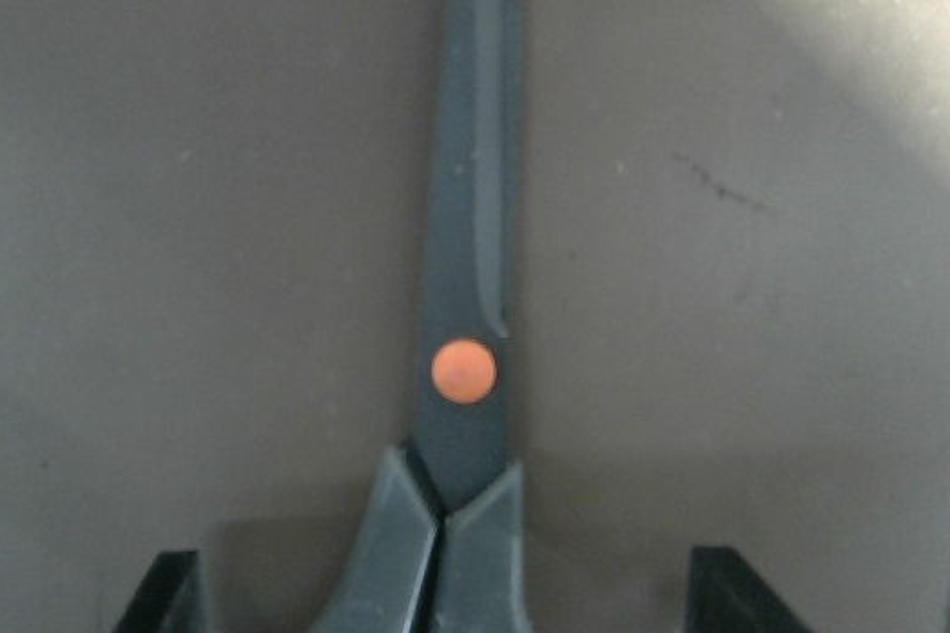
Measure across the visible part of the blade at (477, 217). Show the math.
Physical span ≈ 1.2 cm
Endpoints: (430, 216), (510, 219)
Span in the image = √((510 − 430)² + (219 − 216)²) = 80 px
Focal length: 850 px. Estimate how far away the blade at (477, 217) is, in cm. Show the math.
Distance from the camera = focal length × physical span ÷ span in the image = 850 × 1.2 ÷ 80 = 12.8 cm
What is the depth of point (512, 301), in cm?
13.6
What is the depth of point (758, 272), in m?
0.134
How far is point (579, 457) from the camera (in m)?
0.141
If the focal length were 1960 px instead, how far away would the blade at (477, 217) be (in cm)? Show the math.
Distance from the camera = focal length × physical span ÷ span in the image = 1960 × 1.2 ÷ 80 = 29.4 cm
